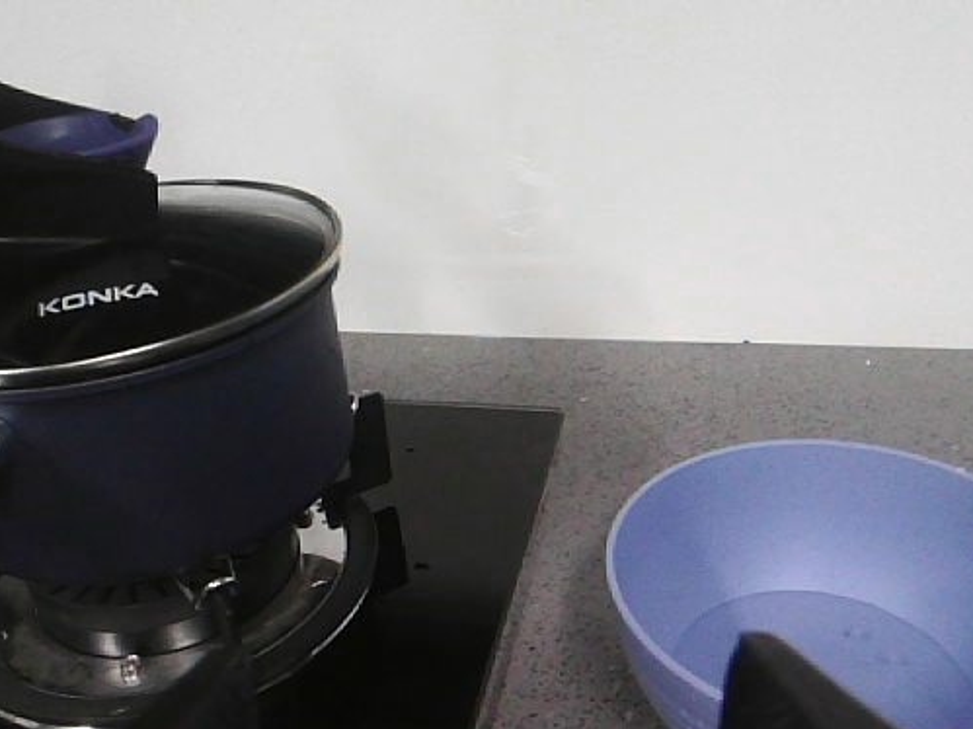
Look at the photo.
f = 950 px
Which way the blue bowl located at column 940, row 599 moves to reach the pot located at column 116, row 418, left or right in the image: left.
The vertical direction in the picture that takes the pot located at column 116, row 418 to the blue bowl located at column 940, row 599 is down.
